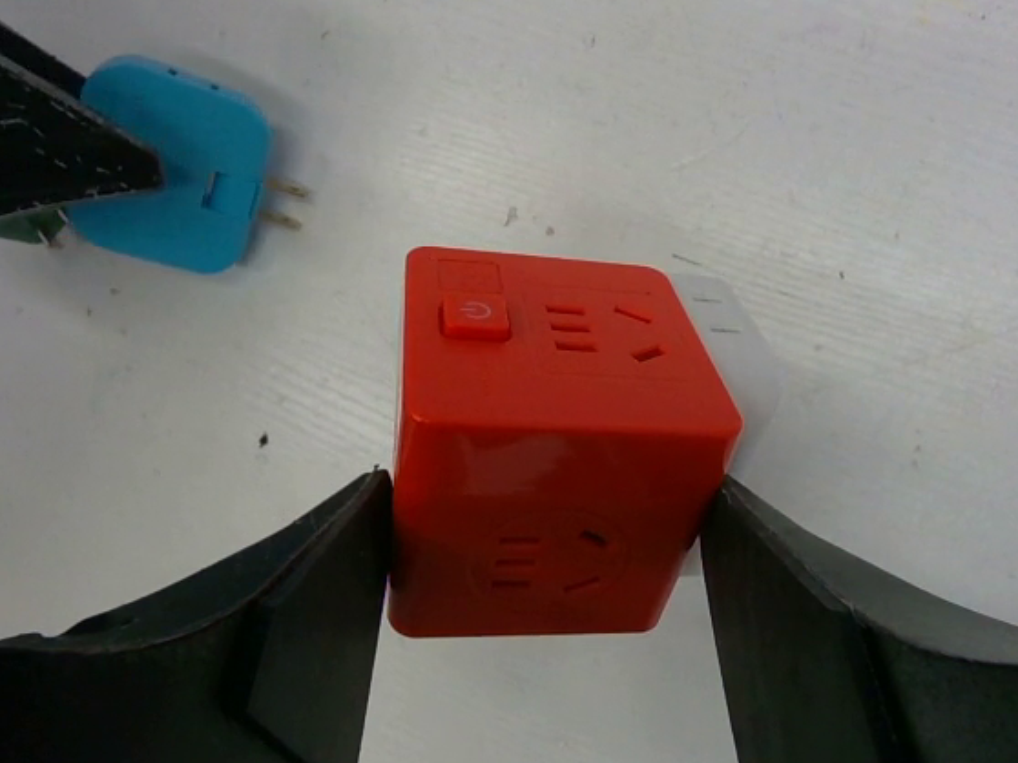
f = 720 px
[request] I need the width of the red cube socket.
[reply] About 0.06m, judging by the image.
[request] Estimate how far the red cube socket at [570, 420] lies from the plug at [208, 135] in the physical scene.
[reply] It's about 0.20m.
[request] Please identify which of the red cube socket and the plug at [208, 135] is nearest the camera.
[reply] It looks like the red cube socket is nearer.
